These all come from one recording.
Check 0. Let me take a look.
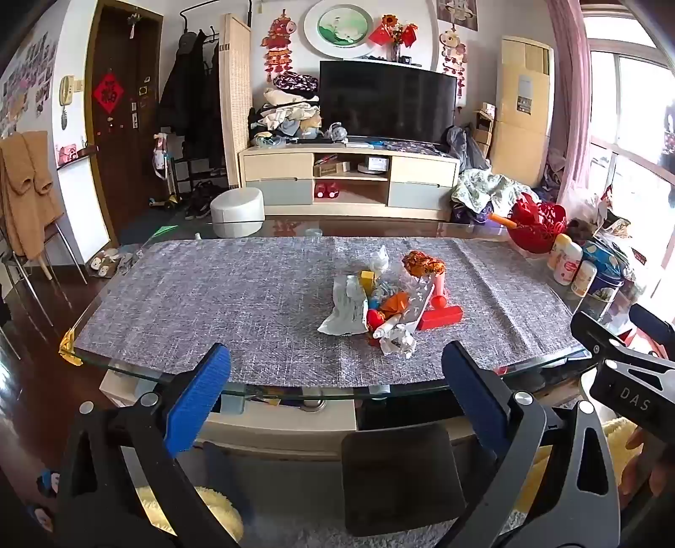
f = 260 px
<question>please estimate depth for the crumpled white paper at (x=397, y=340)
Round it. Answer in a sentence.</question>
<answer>Along the camera's viewing axis, the crumpled white paper at (x=397, y=340) is 13 in out.</answer>
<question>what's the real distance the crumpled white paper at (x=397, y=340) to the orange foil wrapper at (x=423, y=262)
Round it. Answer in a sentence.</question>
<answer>The 3D distance between the crumpled white paper at (x=397, y=340) and the orange foil wrapper at (x=423, y=262) comes to 6 in.</answer>
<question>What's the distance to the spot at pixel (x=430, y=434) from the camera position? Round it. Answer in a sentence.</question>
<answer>From the lens, the spot at pixel (x=430, y=434) is about 15 in away.</answer>
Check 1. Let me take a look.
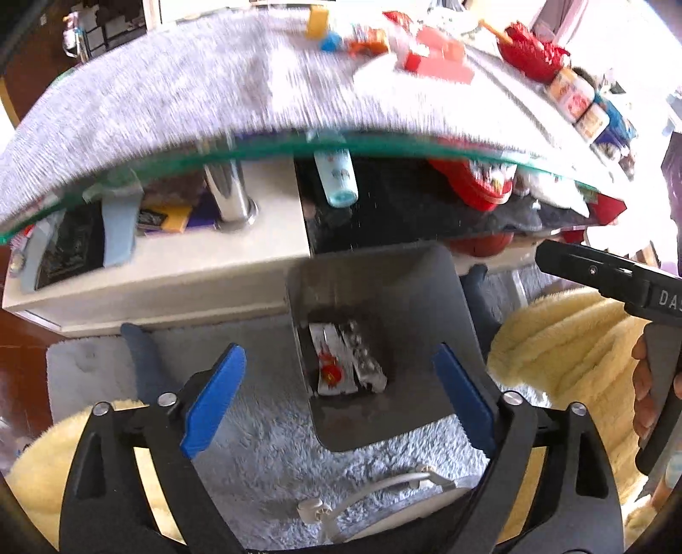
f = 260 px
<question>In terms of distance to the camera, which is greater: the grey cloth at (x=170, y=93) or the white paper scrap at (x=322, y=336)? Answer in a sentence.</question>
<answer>Comparing how far the grey cloth at (x=170, y=93) and the white paper scrap at (x=322, y=336) are from the camera, the farther is the white paper scrap.</answer>
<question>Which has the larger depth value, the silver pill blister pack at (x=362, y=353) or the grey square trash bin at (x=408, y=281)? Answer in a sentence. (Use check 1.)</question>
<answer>For the silver pill blister pack at (x=362, y=353) versus the grey square trash bin at (x=408, y=281), the deeper object is the silver pill blister pack.</answer>
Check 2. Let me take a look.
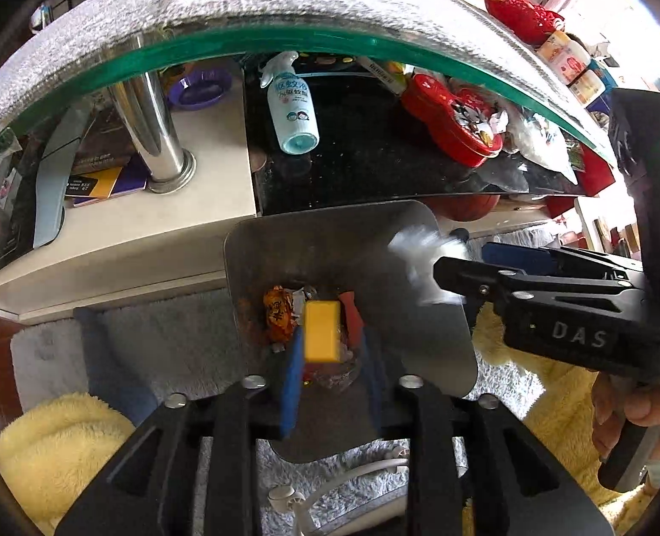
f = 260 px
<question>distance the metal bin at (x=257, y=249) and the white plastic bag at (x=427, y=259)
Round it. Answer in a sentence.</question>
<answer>The white plastic bag at (x=427, y=259) lies at a distance from the metal bin at (x=257, y=249) of about 6 in.</answer>
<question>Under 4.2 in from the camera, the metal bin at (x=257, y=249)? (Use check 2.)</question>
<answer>nope</answer>
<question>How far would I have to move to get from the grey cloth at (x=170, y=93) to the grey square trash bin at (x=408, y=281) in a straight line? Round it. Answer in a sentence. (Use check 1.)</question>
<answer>Measured in 3D, the distance from the grey cloth at (x=170, y=93) to the grey square trash bin at (x=408, y=281) is 11 in.</answer>
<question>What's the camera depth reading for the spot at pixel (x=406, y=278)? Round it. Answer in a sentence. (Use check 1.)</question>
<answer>The distance between the lens and the spot at pixel (x=406, y=278) is 11 in.</answer>
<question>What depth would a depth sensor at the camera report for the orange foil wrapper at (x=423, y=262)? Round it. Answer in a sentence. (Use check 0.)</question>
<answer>From where the picture was taken, the orange foil wrapper at (x=423, y=262) is about 16 in away.</answer>
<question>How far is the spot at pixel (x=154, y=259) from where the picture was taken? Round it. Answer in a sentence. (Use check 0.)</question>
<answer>The camera's distance to the spot at pixel (x=154, y=259) comes out to 21 in.</answer>
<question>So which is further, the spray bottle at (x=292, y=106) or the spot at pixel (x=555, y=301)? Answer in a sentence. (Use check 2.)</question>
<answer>As for the spray bottle at (x=292, y=106) and the spot at pixel (x=555, y=301), the farther away is the spray bottle at (x=292, y=106).</answer>
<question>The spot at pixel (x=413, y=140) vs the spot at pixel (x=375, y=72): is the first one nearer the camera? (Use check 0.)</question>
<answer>nope</answer>
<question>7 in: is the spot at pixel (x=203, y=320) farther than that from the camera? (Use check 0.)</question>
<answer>yep</answer>
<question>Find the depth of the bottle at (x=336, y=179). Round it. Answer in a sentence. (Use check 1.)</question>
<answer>The scene depth at the bottle at (x=336, y=179) is 11 in.</answer>
